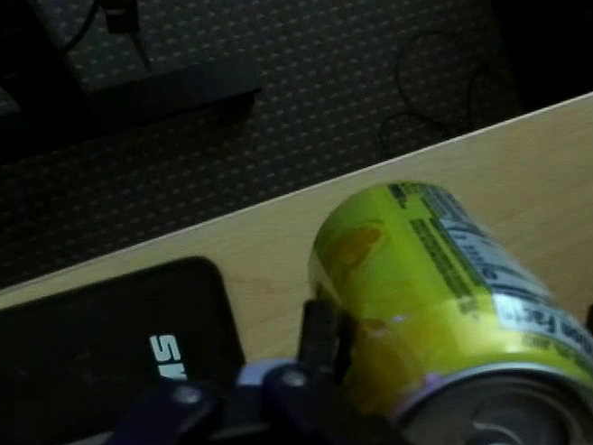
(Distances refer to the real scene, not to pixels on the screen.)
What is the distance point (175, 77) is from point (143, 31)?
107mm

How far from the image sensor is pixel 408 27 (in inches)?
49.18

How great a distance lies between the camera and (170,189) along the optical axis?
3.828 ft

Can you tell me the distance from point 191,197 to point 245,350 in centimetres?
80.9

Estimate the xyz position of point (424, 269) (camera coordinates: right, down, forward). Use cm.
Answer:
(2.9, 1.1, 14.9)

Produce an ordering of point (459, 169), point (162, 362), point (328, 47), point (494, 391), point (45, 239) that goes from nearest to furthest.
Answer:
1. point (494, 391)
2. point (162, 362)
3. point (459, 169)
4. point (45, 239)
5. point (328, 47)

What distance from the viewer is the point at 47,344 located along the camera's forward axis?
0.37 meters

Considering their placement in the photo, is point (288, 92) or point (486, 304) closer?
point (486, 304)

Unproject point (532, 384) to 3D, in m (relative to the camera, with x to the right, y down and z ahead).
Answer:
(0.046, 0.032, 0.125)

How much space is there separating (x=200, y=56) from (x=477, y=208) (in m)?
0.89

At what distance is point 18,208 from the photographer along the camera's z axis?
3.728ft

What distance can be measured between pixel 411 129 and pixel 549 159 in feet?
2.70

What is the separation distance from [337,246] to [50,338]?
25.0cm

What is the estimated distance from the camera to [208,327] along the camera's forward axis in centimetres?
38.2

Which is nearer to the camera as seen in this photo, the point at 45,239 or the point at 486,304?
the point at 486,304

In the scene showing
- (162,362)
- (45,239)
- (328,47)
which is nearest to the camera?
(162,362)

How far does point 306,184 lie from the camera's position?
1197 mm

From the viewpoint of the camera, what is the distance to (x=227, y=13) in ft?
3.99

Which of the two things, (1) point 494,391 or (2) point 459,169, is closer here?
(1) point 494,391

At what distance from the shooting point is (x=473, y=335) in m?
0.13

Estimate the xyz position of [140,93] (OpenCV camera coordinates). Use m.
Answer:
(-0.261, -0.216, 1.154)

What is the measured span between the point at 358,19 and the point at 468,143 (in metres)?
0.89

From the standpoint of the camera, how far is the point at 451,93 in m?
1.24
